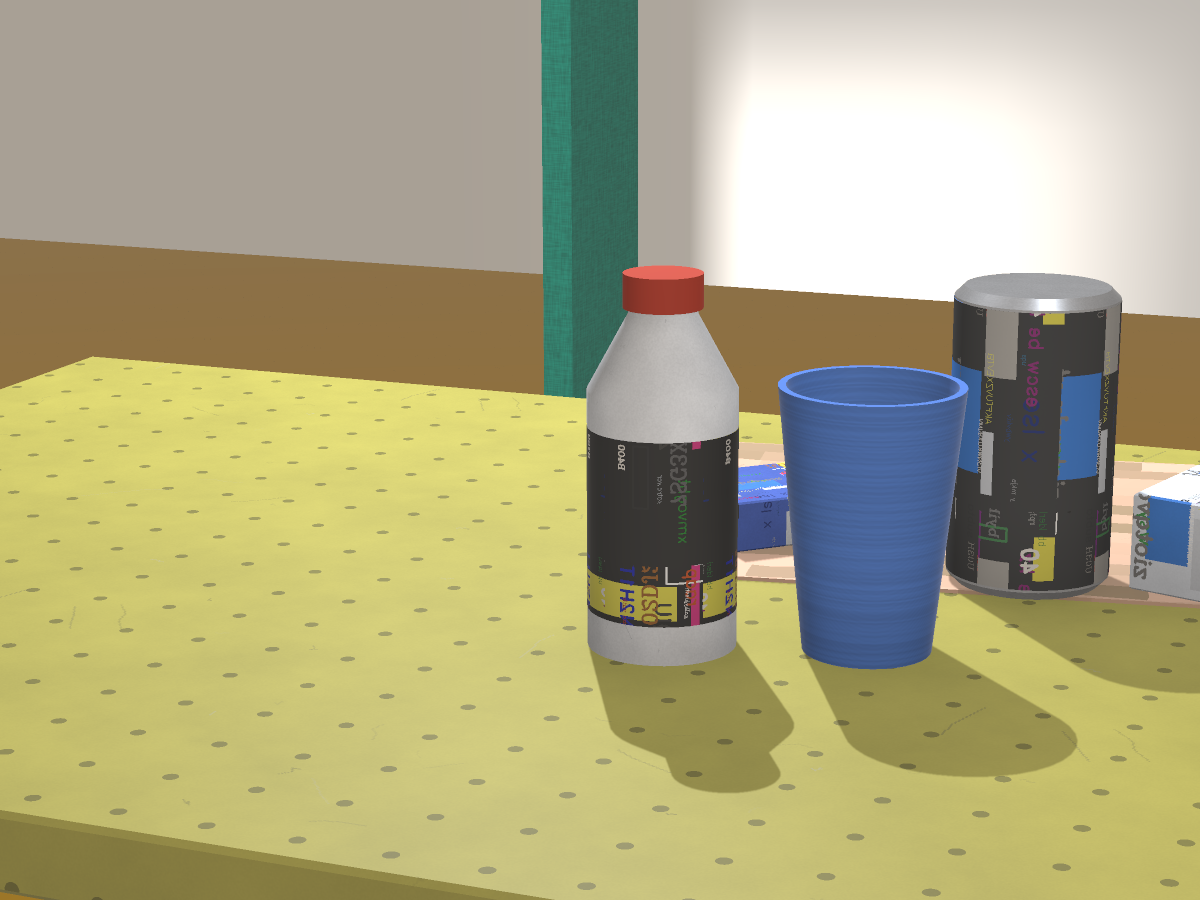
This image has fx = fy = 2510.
Guess how far the bottle near (662, 481) is from the lens. [m]
I'd estimate 0.912 meters.
How far off is the spot at pixel (271, 280) from whoever took this picture (m)?
The spot at pixel (271, 280) sits about 5.984 meters away.
Find the depth of the can near (1035, 434). [m]
I'd estimate 0.981 meters.
